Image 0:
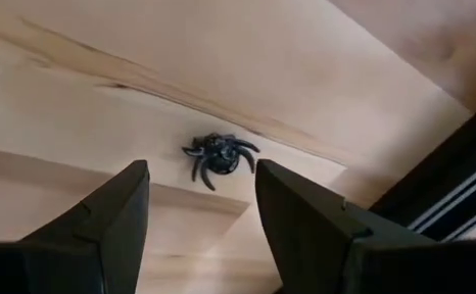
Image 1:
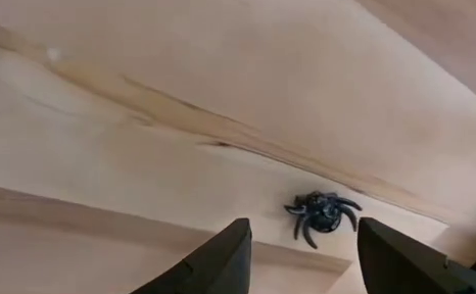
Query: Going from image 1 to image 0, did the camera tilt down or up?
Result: Down.
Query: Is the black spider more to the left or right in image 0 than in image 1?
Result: Left.
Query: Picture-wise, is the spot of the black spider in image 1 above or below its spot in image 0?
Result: Below.
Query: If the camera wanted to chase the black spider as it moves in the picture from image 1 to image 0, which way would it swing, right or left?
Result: Left.
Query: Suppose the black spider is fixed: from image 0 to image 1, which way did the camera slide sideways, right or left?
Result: Left.
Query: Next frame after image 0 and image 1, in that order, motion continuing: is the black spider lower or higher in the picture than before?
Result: Lower.
